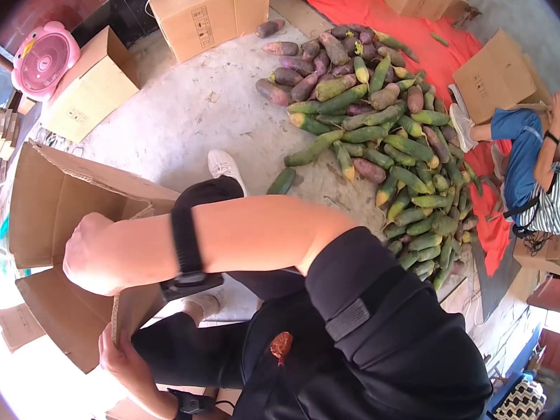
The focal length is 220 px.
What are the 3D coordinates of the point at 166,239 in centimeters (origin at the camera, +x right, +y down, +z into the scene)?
(-8.4, 2.1, 14.5)

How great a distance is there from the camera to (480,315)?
785 millimetres

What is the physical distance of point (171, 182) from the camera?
776 mm

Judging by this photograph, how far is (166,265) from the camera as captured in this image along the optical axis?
0.467ft

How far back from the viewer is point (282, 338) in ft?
0.836

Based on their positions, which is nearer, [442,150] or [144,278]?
[144,278]

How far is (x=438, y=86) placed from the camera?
818 mm

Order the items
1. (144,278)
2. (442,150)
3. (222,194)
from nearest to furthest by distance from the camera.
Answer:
(144,278) → (222,194) → (442,150)

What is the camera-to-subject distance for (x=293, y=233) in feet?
0.569

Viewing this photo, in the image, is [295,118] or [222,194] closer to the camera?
[222,194]

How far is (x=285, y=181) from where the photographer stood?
731mm

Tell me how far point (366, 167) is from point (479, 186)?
0.735 m

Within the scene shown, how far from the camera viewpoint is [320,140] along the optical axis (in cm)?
71.8

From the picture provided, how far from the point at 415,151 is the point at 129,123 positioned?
1.213 m

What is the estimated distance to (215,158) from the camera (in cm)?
72.3

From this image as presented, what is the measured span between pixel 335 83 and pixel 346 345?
0.801m

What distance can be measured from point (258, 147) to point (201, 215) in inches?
25.97

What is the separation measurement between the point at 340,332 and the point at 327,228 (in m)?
0.087

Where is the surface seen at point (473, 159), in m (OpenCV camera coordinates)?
(1.093, -0.286, 0.846)

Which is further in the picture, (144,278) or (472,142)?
(472,142)

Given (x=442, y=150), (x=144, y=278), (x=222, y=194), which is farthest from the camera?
(x=442, y=150)

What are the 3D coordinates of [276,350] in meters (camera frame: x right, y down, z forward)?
(-0.005, 0.180, 0.240)

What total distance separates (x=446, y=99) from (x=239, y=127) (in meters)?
1.076
